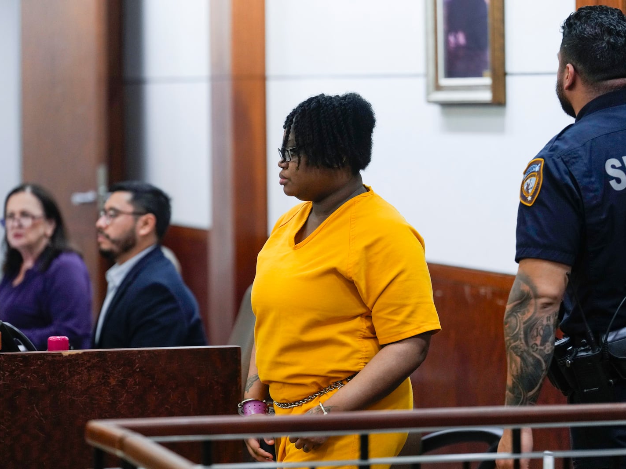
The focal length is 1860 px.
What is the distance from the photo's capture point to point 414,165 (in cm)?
669

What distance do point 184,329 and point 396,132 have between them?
4.06 ft

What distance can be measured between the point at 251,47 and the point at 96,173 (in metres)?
1.87

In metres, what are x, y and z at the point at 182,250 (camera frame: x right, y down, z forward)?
(-0.73, 0.09, 10.38)

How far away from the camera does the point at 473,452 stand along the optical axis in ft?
20.4

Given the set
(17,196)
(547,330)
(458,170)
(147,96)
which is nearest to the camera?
(547,330)

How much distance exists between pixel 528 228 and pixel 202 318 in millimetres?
6480

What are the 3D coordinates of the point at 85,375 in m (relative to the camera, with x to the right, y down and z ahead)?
(-0.49, 0.30, 3.98)

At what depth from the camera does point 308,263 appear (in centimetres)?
382

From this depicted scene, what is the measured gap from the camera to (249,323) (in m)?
6.31

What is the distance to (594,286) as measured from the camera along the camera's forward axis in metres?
3.78

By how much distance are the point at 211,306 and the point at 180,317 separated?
3.17 metres

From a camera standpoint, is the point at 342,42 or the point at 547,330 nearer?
the point at 547,330

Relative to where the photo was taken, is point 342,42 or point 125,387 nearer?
point 125,387

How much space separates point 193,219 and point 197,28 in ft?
3.44

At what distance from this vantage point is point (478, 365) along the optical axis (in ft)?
20.1

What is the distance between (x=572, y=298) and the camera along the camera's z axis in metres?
3.86

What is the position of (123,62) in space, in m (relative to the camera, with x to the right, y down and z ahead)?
(-1.15, -1.04, 11.30)

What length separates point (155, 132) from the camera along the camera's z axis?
10.9 m

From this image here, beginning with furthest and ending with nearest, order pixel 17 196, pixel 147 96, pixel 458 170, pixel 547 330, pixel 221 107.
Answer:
pixel 147 96, pixel 221 107, pixel 17 196, pixel 458 170, pixel 547 330

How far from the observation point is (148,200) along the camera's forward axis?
22.7 feet

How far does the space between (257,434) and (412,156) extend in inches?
163

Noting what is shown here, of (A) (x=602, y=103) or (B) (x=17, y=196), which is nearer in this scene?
(A) (x=602, y=103)
